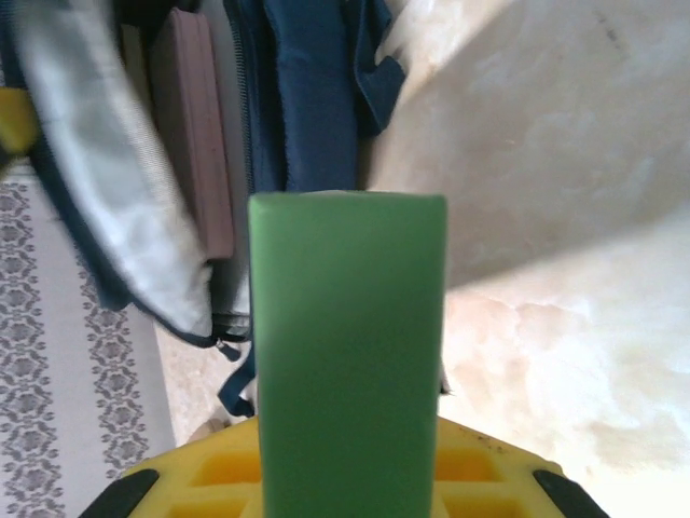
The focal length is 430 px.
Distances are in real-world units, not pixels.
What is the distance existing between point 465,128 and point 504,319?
0.086m

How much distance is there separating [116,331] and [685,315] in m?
0.850

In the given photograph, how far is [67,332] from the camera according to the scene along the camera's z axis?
745mm

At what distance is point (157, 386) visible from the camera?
0.791m

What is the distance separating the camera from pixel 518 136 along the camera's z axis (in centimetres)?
16.9

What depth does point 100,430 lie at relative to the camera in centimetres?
72.6

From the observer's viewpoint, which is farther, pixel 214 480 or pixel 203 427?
pixel 203 427

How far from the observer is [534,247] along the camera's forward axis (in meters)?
0.168

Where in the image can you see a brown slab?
(194,130)

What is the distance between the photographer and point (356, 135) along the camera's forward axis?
220mm

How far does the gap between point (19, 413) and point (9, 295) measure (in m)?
0.200

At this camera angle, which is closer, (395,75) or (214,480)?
(214,480)

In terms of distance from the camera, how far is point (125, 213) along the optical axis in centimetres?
21.9

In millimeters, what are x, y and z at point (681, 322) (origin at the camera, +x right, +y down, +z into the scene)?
(105, 18, 130)

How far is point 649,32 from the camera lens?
0.131 m

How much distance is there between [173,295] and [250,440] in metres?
0.192

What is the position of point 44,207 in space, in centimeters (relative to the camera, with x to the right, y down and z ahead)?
(-56.4, -10.5, 78.8)

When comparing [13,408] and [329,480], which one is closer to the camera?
[329,480]
